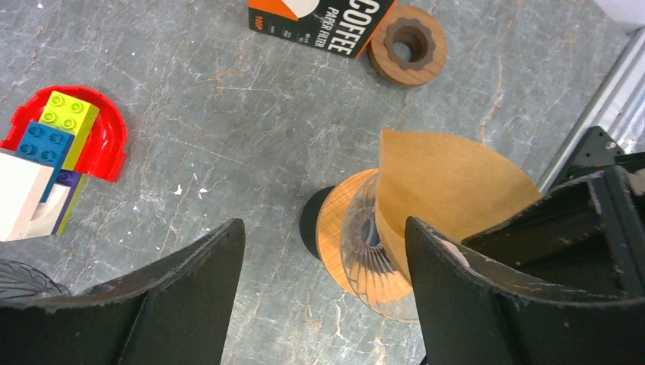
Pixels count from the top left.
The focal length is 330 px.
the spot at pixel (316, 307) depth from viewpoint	37.8 cm
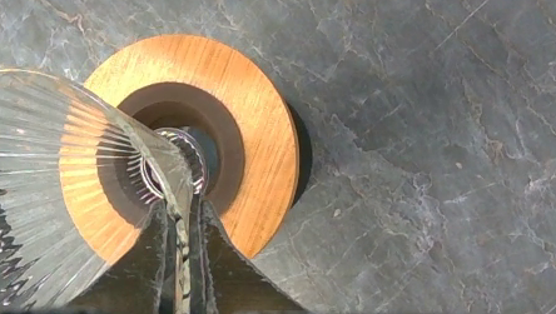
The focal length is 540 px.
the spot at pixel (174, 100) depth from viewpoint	21.0 cm
